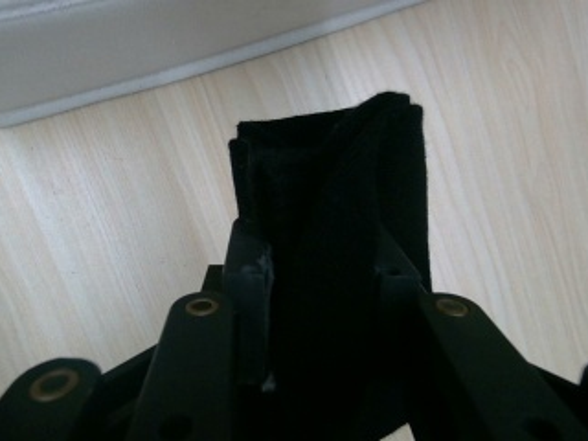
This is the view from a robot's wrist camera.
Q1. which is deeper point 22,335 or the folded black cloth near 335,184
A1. Point 22,335.

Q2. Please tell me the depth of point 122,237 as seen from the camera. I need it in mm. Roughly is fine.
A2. 225 millimetres.

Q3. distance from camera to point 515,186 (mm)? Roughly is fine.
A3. 288 millimetres.

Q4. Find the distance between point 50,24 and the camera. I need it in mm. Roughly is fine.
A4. 136 millimetres.

